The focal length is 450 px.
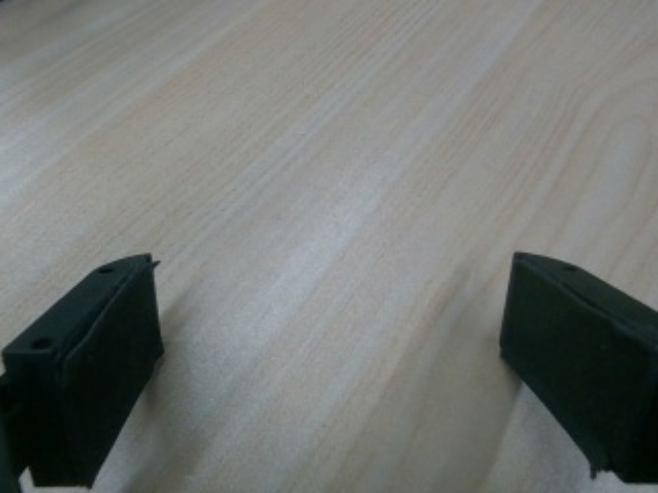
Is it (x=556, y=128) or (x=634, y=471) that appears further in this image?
(x=556, y=128)

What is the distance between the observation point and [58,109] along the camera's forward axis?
0.442 ft

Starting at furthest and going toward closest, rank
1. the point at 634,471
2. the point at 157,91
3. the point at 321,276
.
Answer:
the point at 157,91
the point at 321,276
the point at 634,471

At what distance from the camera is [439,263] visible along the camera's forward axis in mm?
117

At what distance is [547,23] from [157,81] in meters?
0.143

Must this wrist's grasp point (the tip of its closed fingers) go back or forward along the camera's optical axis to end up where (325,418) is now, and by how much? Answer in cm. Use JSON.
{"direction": "back", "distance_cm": 1.7}

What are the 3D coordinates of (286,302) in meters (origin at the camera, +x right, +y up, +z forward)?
(-0.010, -0.014, 0.109)

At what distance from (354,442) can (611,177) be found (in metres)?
0.106

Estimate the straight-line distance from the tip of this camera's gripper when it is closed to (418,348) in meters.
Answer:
0.027

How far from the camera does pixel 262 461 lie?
9.1 centimetres

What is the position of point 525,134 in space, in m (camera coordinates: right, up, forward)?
(0.060, 0.034, 0.141)

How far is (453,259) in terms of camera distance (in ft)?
0.386

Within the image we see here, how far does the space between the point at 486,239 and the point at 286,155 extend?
0.060 m

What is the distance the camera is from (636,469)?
6.6 centimetres

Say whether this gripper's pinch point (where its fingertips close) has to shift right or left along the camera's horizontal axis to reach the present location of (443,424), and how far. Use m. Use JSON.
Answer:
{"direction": "right", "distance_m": 0.023}

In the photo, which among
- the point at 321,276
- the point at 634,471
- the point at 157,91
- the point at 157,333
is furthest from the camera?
the point at 157,91

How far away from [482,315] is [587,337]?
0.132 feet

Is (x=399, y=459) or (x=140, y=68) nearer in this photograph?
(x=399, y=459)

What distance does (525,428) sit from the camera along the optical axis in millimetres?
98

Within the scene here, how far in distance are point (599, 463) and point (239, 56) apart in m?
0.147

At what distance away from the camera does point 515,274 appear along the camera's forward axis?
0.088 metres

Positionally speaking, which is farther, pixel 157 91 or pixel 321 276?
pixel 157 91

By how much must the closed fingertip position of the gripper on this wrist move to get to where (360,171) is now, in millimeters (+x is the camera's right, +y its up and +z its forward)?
(8, 29, 16)

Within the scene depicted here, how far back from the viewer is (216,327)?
104 millimetres

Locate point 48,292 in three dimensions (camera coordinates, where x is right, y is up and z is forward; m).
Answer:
(-0.070, -0.012, 0.105)

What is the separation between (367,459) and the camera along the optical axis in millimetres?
93
